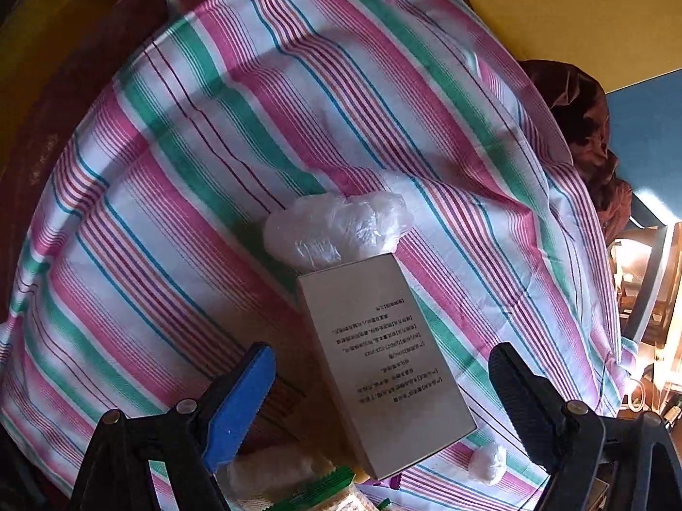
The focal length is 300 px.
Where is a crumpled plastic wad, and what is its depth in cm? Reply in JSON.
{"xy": [335, 232], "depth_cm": 13.8}
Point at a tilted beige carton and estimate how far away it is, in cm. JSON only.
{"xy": [388, 368], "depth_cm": 11.6}
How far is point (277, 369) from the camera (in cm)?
16.8
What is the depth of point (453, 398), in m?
0.115
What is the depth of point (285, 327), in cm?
16.9
